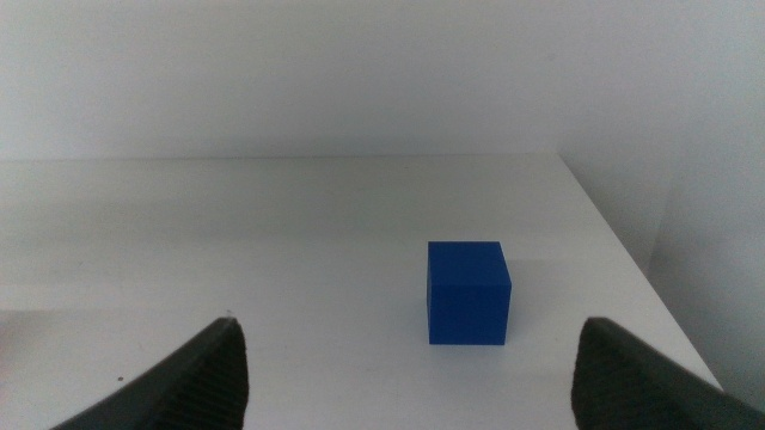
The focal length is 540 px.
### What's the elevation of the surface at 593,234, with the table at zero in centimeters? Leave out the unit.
0.0

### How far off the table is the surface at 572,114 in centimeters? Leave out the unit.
4.7

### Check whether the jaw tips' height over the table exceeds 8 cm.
Yep.

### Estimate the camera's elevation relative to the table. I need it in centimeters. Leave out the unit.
26.1

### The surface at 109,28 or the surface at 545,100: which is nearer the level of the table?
surface at 545,100

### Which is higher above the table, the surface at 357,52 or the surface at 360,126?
surface at 357,52

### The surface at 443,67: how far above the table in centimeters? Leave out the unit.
10.2

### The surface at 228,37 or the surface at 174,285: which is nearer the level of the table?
surface at 174,285

